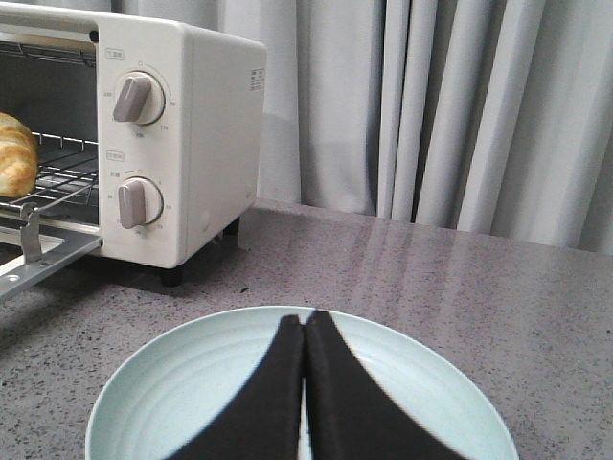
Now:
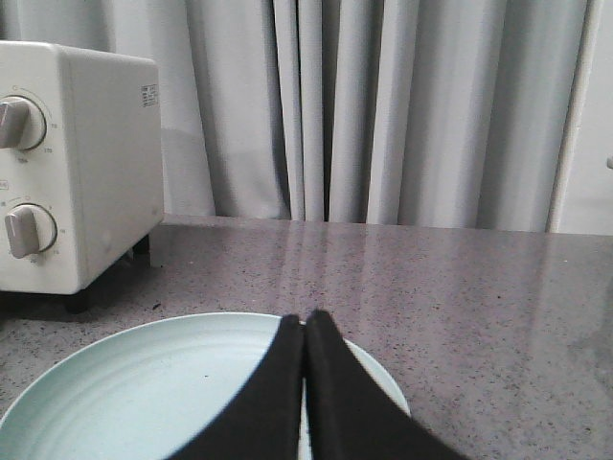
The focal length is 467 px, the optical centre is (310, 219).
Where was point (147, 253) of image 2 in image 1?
[236, 234]
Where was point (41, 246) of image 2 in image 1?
[147, 219]
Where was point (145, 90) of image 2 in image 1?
[253, 74]
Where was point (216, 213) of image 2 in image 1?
[302, 201]
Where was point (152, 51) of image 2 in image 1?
[260, 35]
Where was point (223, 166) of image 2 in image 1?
[314, 155]
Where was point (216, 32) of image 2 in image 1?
[324, 18]
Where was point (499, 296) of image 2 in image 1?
[608, 330]
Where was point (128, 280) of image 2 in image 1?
[218, 259]
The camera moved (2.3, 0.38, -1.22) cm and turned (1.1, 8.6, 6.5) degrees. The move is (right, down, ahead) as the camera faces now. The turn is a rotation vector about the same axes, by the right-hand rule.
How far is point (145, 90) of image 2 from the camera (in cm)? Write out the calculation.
Match in image 1: (253, 74)
Lens distortion: small
Corrected for the turn = (253, 74) rotated by (-1.1, -8.6, -6.5) degrees = (164, 91)
Parallax in x = 164 − 145 = 19 px
Pixels from centre = 164 − 310 = -146 px
Depth = (focal length × move right − pixels from centre × move ahead) / parallax = (467 × 2.3 − (-146) × (-1.22)) / 19 = (1074.1 − 178.12) / 19 = 895.98 / 19 = 47.2 cm
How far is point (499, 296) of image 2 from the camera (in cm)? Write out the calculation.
Match in image 1: (608, 330)
Lens distortion: small
Corrected for the turn = (608, 330) rotated by (-1.1, -8.6, -6.5) degrees = (528, 302)
Parallax in x = 528 − 499 = 29 px
Pixels from centre = 528 − 310 = 218 px
Depth = (focal length × move right − pixels from centre × move ahead) / parallax = (467 × 2.3 − 218 × (-1.22)) / 29 = (1074.1 − (-265.96)) / 29 = 1340.06 / 29 = 46.2 cm
